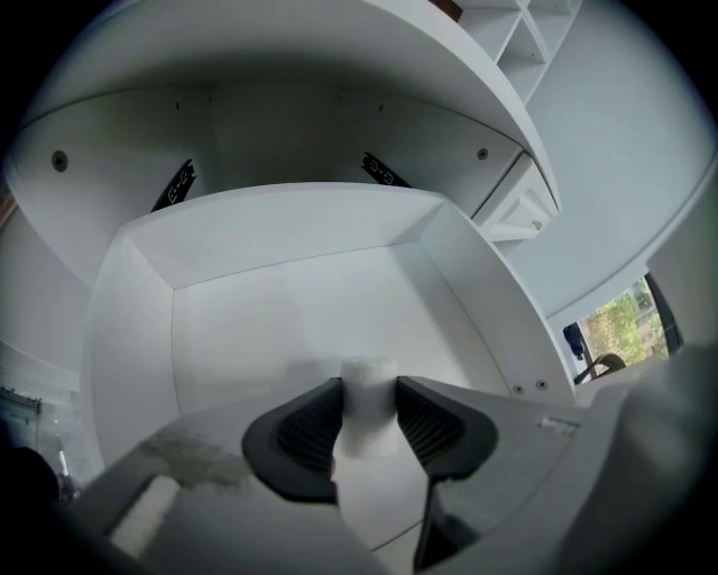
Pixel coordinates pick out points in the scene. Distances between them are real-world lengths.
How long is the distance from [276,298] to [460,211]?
222 mm

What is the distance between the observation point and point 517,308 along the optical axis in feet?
0.45

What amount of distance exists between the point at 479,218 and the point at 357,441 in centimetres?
26.8

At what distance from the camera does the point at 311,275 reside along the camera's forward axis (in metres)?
0.16

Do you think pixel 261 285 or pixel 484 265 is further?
pixel 484 265

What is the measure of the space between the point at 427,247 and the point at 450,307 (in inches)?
3.49

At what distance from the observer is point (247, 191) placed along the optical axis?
9.6cm

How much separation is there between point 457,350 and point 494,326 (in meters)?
0.05

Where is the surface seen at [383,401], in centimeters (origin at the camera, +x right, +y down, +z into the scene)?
(1.3, 7.4, 9.9)

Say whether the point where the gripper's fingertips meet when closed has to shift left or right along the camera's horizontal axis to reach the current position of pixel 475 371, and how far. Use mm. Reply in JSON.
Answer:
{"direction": "right", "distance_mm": 111}

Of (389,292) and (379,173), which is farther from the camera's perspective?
(379,173)

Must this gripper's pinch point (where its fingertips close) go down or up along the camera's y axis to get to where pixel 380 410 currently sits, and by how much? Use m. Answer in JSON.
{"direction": "down", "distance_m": 0.028}

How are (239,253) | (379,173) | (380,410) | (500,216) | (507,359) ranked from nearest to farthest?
(380,410), (239,253), (507,359), (500,216), (379,173)

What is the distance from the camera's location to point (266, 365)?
0.11 metres

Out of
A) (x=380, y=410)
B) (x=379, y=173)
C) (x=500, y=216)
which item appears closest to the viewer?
(x=380, y=410)

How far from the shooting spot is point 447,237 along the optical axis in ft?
0.64

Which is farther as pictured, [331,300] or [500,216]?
[500,216]

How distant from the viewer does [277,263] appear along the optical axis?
154 mm

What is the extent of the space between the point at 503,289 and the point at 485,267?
30 mm

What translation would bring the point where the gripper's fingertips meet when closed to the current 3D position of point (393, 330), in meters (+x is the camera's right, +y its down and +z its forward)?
(0.020, -0.015, 0.043)

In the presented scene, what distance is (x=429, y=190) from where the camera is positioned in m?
0.23

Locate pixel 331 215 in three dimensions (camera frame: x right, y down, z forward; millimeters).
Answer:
(-28, -66, 141)

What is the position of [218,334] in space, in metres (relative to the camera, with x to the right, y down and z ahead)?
(-0.116, 0.036, 0.109)

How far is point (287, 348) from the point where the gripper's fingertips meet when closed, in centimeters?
6.7

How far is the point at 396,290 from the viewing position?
0.18 meters

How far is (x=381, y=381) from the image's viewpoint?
0.326ft

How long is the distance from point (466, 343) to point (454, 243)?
0.390 ft
